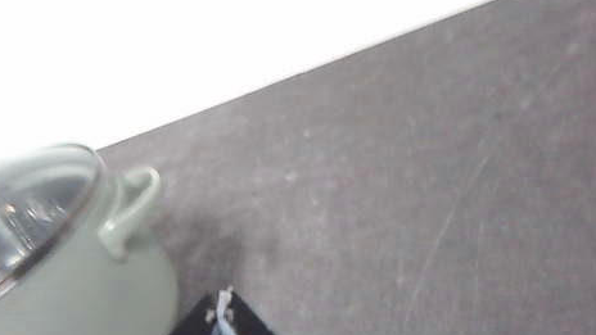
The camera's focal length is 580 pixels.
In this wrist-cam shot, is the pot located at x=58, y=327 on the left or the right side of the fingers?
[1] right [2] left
2
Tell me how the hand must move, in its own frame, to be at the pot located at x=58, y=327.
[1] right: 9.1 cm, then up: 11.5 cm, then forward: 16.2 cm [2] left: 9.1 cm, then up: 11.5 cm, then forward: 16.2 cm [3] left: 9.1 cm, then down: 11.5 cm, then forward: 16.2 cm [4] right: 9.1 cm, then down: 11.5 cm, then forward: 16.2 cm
3
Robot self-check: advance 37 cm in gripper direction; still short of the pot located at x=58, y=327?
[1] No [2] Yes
1
